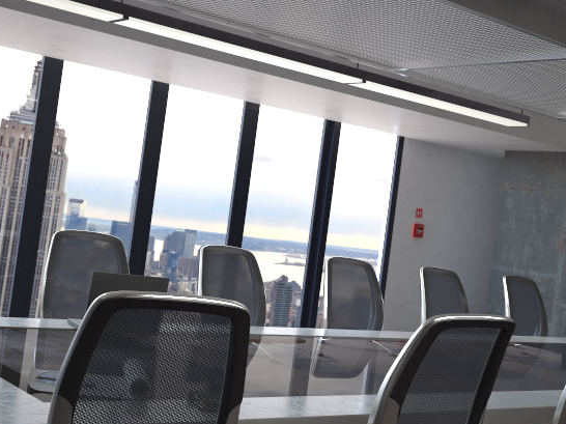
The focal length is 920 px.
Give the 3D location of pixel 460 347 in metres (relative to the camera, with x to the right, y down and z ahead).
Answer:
(0.56, 0.42, 2.88)

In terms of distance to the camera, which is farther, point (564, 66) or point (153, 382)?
point (564, 66)

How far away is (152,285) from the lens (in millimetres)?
4249

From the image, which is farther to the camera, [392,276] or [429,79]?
[392,276]

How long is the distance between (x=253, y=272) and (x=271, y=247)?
4605mm

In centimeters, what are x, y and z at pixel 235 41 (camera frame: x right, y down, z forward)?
(-31, -113, 606)

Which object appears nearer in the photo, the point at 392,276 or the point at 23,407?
the point at 23,407

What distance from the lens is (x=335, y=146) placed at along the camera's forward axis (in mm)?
10565

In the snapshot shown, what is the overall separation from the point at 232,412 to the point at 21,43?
5946 millimetres

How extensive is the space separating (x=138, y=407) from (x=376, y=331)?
3.59 m

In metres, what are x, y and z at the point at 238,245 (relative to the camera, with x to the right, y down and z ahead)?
(-0.47, 0.36, 9.90)

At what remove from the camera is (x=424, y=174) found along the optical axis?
11488mm

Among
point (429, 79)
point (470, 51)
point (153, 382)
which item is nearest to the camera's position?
point (153, 382)

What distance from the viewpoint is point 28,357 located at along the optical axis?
339cm

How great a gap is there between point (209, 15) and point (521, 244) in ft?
23.5

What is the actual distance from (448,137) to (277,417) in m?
7.96

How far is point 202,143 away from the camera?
954 cm

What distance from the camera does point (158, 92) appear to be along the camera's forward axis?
915 centimetres

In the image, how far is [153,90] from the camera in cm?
912

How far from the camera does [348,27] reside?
171 inches

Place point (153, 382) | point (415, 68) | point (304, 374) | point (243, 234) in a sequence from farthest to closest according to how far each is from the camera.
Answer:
1. point (243, 234)
2. point (415, 68)
3. point (304, 374)
4. point (153, 382)

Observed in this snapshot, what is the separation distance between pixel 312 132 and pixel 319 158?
317 millimetres

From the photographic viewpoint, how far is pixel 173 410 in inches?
92.9
